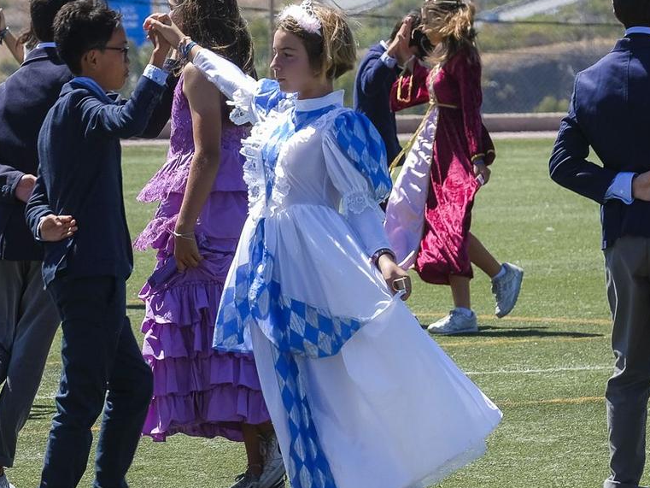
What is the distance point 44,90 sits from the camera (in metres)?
16.6

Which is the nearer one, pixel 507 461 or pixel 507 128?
pixel 507 461

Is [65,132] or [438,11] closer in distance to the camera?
[65,132]

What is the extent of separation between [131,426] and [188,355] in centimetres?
156

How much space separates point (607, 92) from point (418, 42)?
1093 cm

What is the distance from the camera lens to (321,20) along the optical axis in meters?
13.9

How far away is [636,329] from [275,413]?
5.07 feet

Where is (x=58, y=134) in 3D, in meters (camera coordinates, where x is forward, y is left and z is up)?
(14.48, 0.85, 0.35)

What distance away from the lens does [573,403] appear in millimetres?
20495

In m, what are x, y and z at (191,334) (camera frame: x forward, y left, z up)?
(16.44, 0.48, -0.33)

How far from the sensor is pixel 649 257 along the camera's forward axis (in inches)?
573

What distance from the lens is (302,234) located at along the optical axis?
1370 cm

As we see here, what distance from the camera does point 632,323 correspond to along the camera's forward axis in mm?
14754

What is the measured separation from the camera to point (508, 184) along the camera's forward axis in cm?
4938

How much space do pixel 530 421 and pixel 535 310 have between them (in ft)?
27.1

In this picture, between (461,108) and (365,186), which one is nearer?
(365,186)

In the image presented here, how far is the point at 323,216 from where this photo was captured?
13761 mm

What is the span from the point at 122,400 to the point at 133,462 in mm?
3540

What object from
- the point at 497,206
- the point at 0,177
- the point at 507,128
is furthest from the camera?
the point at 507,128

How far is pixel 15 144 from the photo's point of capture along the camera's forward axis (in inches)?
651

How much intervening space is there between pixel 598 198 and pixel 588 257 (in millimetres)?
18863

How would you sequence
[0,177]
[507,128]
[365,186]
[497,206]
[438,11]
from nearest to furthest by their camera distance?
1. [365,186]
2. [0,177]
3. [438,11]
4. [497,206]
5. [507,128]

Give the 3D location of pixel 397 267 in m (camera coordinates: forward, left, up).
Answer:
(13.73, -0.22, -0.07)
